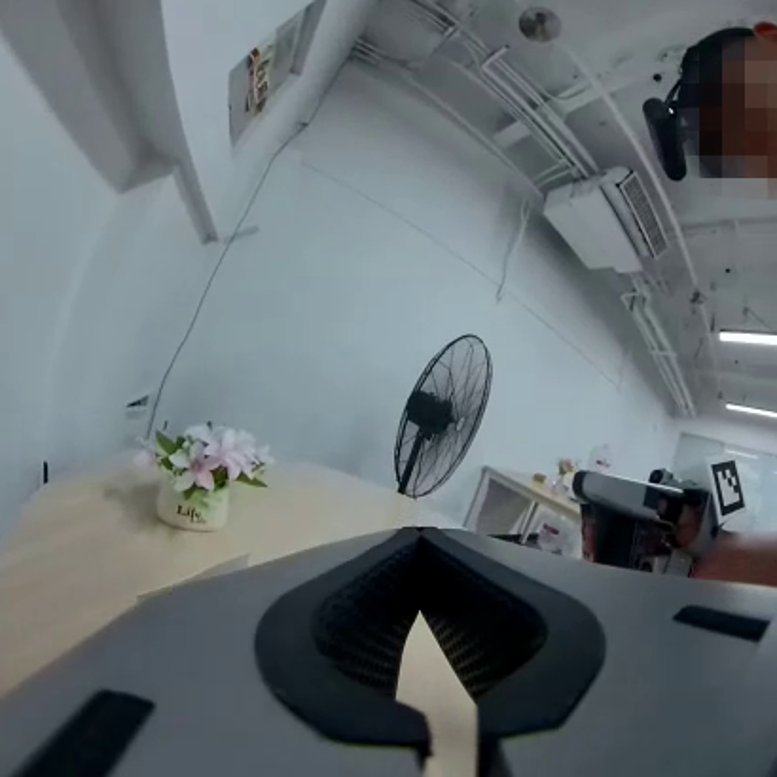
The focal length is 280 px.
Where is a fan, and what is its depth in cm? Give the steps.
Location: (446, 404)
Edge pixels: (408, 402), (477, 429)
Size in the image = sqrt((477 - 408)**2 + (429 - 402)**2) = 74 px
Actual size ~ 36.0 cm
Distance = focal length * actual size / size in the image = 280 * 36.0 / 74 = 136.2 cm
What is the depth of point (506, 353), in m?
2.30
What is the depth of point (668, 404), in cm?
463.3
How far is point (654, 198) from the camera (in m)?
1.79
